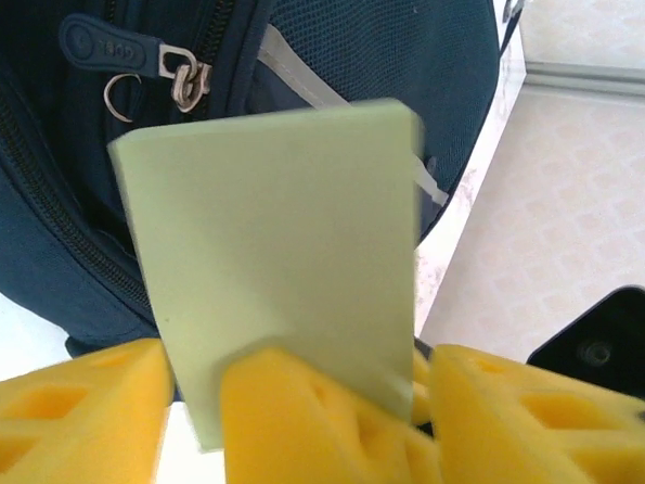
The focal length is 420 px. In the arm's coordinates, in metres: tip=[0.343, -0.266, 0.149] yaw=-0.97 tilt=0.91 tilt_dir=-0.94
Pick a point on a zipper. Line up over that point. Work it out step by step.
Zipper: pixel (31, 185)
Where the gripper would land: (121, 259)
Error right in the picture ≈ -0.016 m
Error up in the picture ≈ 0.028 m
Picture right, in the arm's axes = (cos(yaw), sin(yaw)) = (cos(-0.97), sin(-0.97)) = (0.565, -0.825)
Picture up, in the arm's axes = (-sin(yaw), cos(yaw)) = (0.825, 0.565)
Move = error right × picture right + error up × picture up = -0.016 × (0.565, -0.825) + 0.028 × (0.825, 0.565) = (0.014, 0.029) m
Goal = tip + move = (0.343, -0.266) + (0.014, 0.029) = (0.357, -0.237) m
Length of the move = √(0.014² + 0.029²) = 0.032 m
Already lined up (within 0.02 m)? 0.032 ≥ 0.02, so no
